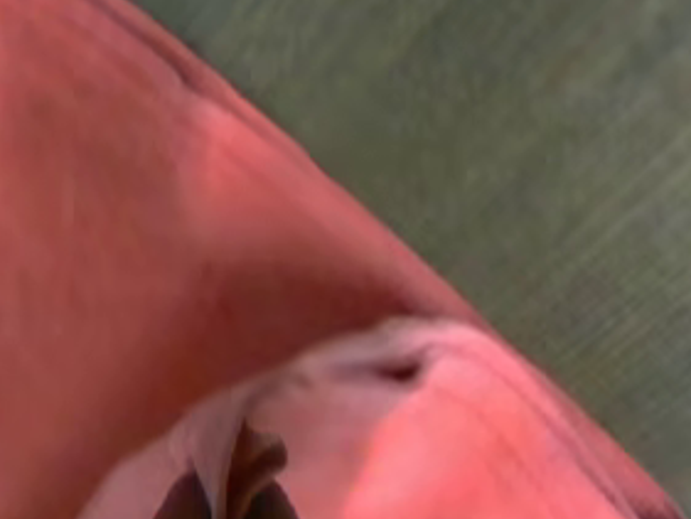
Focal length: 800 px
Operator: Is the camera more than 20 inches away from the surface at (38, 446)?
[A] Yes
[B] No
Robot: B
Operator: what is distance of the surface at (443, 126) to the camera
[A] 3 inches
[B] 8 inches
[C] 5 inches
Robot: B
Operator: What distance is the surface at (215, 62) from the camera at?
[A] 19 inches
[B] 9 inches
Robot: B
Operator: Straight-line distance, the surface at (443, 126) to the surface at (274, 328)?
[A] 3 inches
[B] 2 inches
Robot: A
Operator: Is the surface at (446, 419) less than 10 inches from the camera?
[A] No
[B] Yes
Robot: B
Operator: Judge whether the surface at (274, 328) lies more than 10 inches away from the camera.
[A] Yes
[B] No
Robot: B
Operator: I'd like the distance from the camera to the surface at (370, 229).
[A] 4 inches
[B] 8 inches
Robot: B
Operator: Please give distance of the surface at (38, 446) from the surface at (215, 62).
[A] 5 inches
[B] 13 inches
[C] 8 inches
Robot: A
